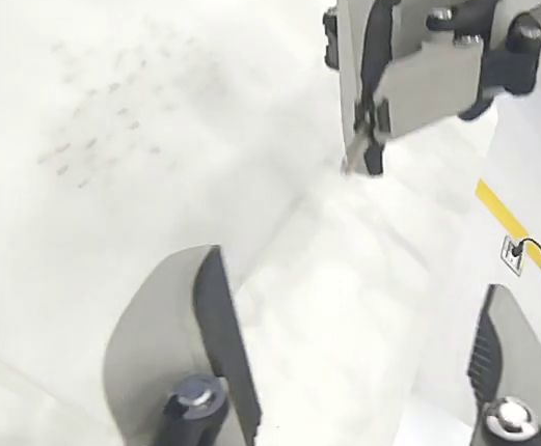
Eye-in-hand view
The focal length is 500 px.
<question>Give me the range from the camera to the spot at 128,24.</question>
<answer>34.4 cm.</answer>
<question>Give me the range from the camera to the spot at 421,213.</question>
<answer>44.7 cm.</answer>
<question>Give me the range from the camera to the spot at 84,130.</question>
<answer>29.9 cm.</answer>
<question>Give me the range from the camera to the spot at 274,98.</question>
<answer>39.3 cm.</answer>
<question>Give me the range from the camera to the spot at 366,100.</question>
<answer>15.2 cm.</answer>
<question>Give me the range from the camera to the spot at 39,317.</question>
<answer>24.9 cm.</answer>
